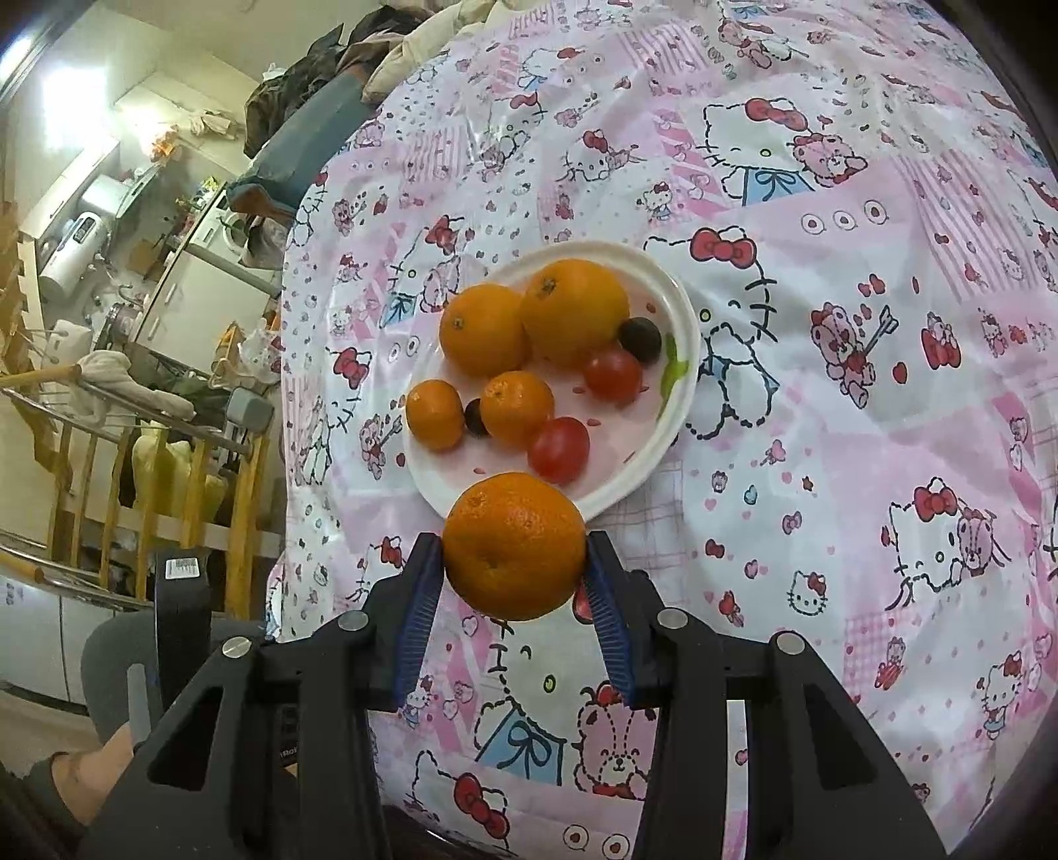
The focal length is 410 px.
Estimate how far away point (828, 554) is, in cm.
12.3
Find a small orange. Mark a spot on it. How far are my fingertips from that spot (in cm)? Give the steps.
Where the fingertips would meet: pixel (516, 553), depth ~ 12.9 cm
Small orange: pixel (516, 398), depth ~ 22.2 cm
Forward = object depth - fingertip depth = 22.2 - 12.9 = 9.3 cm
Right of the fingertips ~ 0.0 cm
Down from the fingertips ~ -5.9 cm
Straight-line distance = sqrt(forward**2 + right**2 + down**2) = sqrt(9.3**2 + 0.0**2 + (-5.9)**2) = 11.0 cm
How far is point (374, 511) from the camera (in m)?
0.299
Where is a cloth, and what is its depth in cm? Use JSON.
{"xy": [854, 485], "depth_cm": 13.2}
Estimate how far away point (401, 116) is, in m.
0.448
